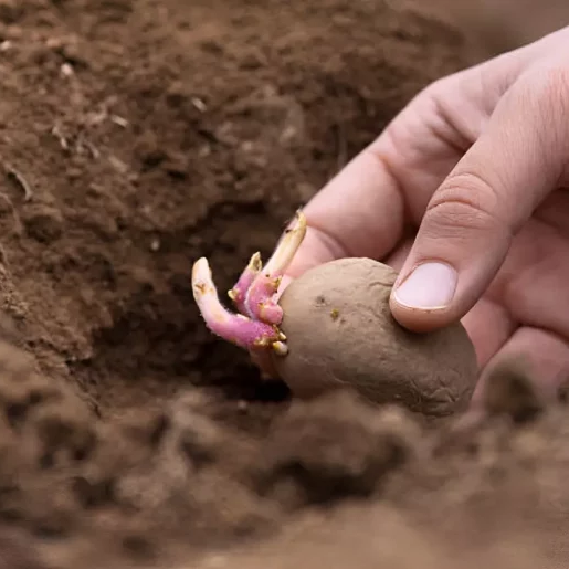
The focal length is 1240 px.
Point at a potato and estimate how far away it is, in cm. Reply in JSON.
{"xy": [368, 343], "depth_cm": 30.5}
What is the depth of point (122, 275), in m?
0.393
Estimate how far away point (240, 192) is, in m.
0.430
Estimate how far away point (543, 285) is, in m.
0.390
